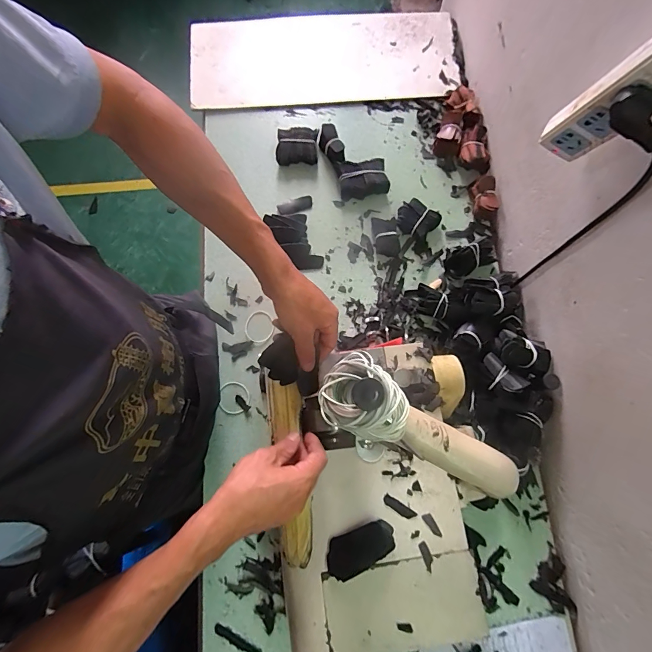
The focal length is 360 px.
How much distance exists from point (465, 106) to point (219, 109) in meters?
0.485

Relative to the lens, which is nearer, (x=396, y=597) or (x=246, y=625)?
(x=396, y=597)

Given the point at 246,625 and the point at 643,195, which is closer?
the point at 643,195

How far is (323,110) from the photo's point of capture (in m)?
0.726

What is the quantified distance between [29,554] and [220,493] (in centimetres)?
18.8

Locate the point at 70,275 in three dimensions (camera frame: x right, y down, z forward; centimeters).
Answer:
(-18.3, -3.6, 26.0)

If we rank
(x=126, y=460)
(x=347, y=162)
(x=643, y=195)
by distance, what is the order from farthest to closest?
1. (x=347, y=162)
2. (x=643, y=195)
3. (x=126, y=460)

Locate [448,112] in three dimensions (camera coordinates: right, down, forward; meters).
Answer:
(0.239, -0.417, 0.709)

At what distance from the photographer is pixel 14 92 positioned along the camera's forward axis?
9.90 inches

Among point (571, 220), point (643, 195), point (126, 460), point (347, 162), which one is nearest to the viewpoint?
point (126, 460)

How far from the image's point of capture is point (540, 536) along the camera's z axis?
558mm

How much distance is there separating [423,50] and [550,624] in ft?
3.461

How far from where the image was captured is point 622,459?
429 millimetres

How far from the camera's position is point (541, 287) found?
1.860 ft

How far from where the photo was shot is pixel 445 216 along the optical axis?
0.682m

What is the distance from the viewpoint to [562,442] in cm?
53.8

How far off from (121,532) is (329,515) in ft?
0.768

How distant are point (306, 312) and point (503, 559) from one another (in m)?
0.489

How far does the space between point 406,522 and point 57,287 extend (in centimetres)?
42.0

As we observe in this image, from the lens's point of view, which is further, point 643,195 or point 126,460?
point 643,195

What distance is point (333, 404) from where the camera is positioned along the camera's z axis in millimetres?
269

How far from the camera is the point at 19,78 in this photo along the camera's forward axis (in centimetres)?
24.9

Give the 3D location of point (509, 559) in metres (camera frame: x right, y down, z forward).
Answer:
(0.279, 0.353, 0.549)
